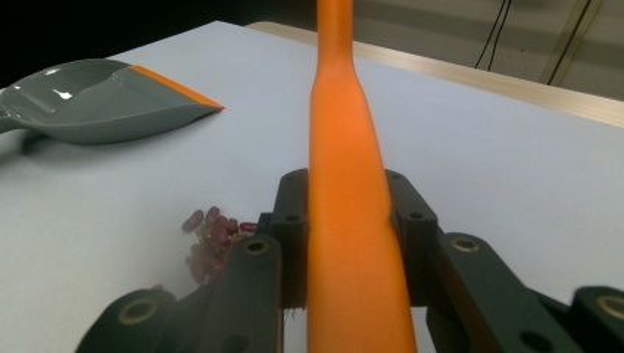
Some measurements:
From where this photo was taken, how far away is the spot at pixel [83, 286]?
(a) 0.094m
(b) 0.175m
(b) 0.175m
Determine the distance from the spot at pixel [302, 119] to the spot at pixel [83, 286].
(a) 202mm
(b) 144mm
(a) 202mm
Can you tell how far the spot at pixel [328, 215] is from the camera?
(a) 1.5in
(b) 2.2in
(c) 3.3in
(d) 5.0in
(c) 3.3in
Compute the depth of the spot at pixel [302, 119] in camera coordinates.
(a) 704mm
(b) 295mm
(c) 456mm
(b) 295mm
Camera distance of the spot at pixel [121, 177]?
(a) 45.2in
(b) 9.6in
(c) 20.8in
(b) 9.6in
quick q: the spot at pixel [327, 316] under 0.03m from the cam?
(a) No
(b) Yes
(a) No
